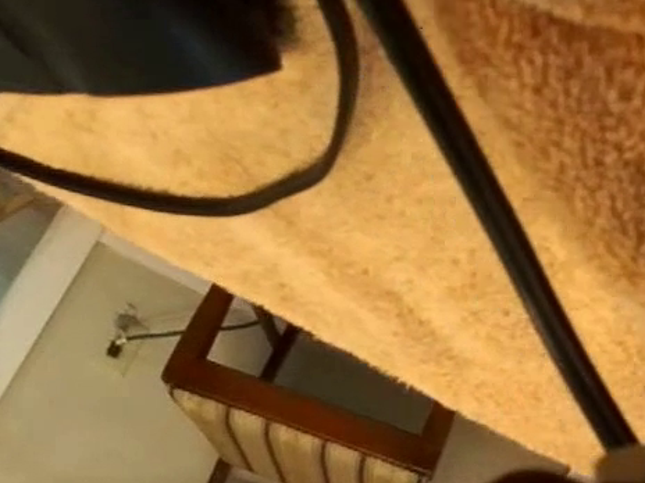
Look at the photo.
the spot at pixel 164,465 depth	239.4 cm
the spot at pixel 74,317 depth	242.0 cm
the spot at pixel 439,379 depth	38.9 cm
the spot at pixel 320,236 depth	32.7 cm
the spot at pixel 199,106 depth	28.4 cm
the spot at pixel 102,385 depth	239.7 cm
